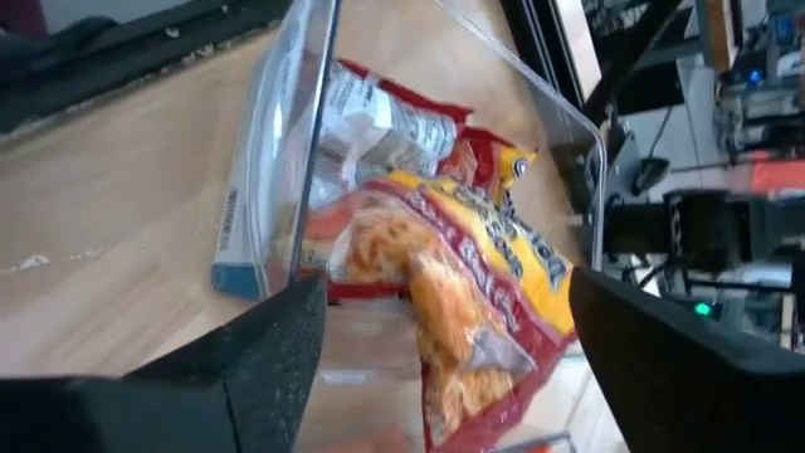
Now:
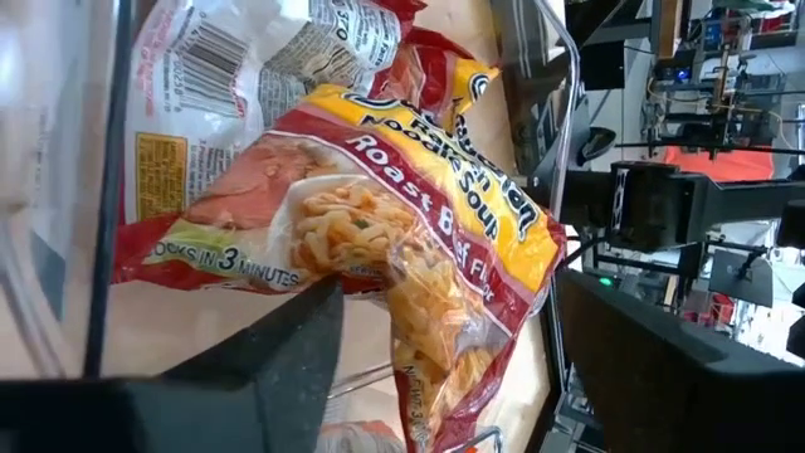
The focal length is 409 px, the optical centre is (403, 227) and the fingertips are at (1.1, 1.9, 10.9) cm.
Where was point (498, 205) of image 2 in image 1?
[524, 253]
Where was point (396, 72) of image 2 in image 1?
[454, 159]
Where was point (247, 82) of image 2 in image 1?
[348, 169]
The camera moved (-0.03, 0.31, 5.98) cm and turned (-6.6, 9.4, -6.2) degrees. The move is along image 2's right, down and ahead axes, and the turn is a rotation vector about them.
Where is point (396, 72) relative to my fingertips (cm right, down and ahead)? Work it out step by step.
Same point in image 1: (454, 159)
Lens distortion: small
Corrected for the turn = (454, 159) rotated by (6.6, -9.4, 6.2) degrees = (397, 113)
Shift in y = 113 - 72 = 41 px
Pixels from centre = 113 - 227 = -114 px
Depth = (focal length × move down - pixels from centre × move ahead) / shift = (409 × 0.31 - (-114) × 5.98) / 41 = (126.79 - (-681.72)) / 41 = 808.51 / 41 = 19.7 cm
Right of the camera = (x - centre x) × depth / focal length = (396 - 403) × 19.7 / 409 = -0.3 cm
Down from the camera = (y - centre y) × depth / focal length = (72 - 227) × 19.7 / 409 = -7.5 cm
Offset = (right, down, depth) - fingertips = (-0.3, -7.5, 19.7) - (1.1, 1.9, 10.9) = (-1.4, -9.4, 8.8) cm
Between the fingers? no
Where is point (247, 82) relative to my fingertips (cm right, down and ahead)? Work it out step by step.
Same point in image 1: (348, 169)
Lens distortion: small
Corrected for the turn = (348, 169) rotated by (6.6, -9.4, 6.2) degrees = (285, 107)
Shift in x = 285 - 247 = 38 px
Pixels from centre = 285 - 403 = -118 px
Depth = (focal length × move right - pixels from centre × move ahead) / shift = (409 × (-0.03) - (-118) × 5.98) / 38 = (-12.27 - (-705.64)) / 38 = 693.37 / 38 = 18.2 cm
Right of the camera = (x - centre x) × depth / focal length = (247 - 403) × 18.2 / 409 = -6.9 cm
Down from the camera = (y - centre y) × depth / focal length = (82 - 227) × 18.2 / 409 = -6.5 cm
Offset = (right, down, depth) - fingertips = (-6.9, -6.5, 18.2) - (1.1, 1.9, 10.9) = (-8.0, -8.4, 7.3) cm
Between the fingers? no
